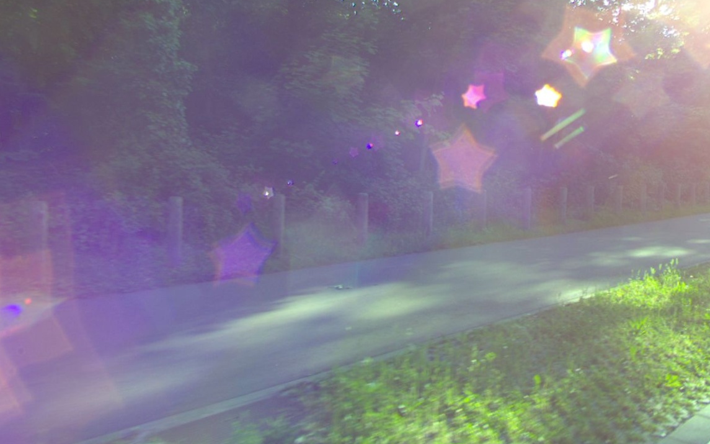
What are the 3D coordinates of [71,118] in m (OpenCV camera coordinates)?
(-6.70, -2.32, 13.90)

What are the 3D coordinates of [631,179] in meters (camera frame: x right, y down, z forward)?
(8.21, -1.26, 19.05)

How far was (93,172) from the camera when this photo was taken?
858 cm

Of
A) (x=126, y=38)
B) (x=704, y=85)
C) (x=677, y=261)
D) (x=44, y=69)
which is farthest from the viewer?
(x=704, y=85)

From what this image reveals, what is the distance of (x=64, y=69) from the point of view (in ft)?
47.5

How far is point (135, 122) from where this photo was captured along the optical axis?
9.44 meters

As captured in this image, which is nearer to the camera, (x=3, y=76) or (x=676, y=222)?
(x=3, y=76)

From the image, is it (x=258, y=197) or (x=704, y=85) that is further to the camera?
(x=704, y=85)

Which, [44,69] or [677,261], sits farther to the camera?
[44,69]

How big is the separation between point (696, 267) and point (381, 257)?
4.35 metres

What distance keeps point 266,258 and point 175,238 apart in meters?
1.31

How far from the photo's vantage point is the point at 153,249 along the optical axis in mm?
7799

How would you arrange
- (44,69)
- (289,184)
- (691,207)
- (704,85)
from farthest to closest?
1. (704,85)
2. (691,207)
3. (44,69)
4. (289,184)

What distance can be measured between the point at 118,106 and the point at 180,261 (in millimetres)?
3572

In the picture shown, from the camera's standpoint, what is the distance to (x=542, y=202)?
15262 millimetres

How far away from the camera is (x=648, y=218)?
1655 cm

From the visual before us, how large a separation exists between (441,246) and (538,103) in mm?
7159

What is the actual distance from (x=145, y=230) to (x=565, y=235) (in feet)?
26.3

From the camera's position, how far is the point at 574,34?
1689 centimetres

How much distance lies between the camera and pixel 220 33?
20.8m

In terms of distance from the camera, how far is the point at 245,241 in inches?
345

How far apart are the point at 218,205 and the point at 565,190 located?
27.1ft

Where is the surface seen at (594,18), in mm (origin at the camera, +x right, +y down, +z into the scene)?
(6535, -5363, 16981)
